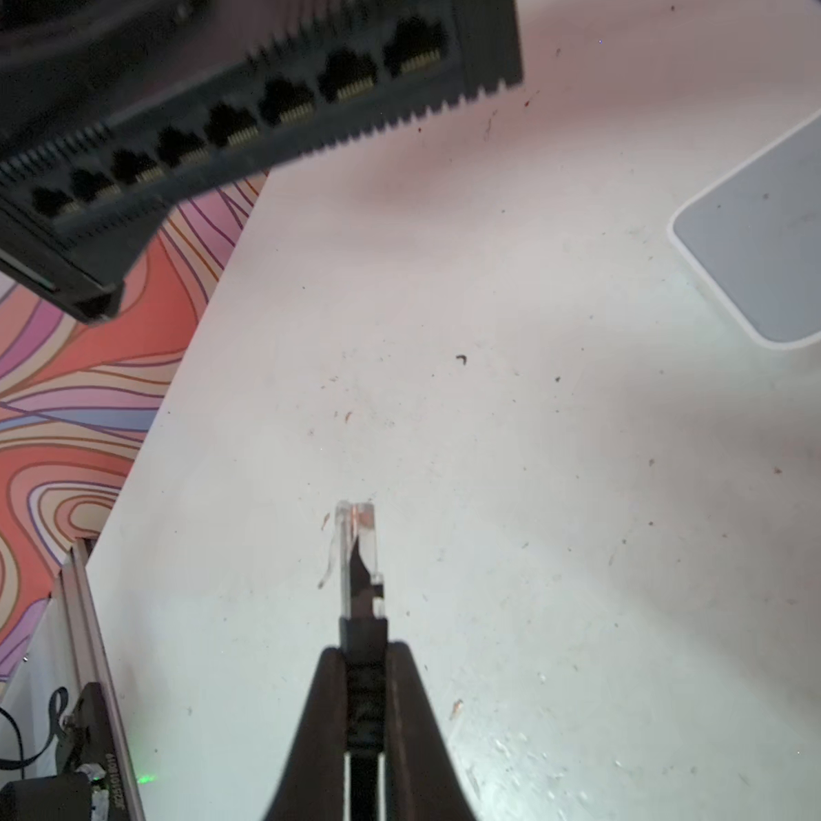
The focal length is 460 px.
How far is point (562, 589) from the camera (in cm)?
18.4
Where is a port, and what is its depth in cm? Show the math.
Pixel: (346, 78)
Edges: (318, 85), (374, 62)
Span in pixels = √((374 − 318)² + (85 − 62)²) = 61 px
True span ≈ 1.2 cm
Depth = focal length × true span / span in pixels = 460 × 1.2 / 61 = 9.0 cm
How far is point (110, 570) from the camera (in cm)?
48.2
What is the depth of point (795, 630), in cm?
13.8
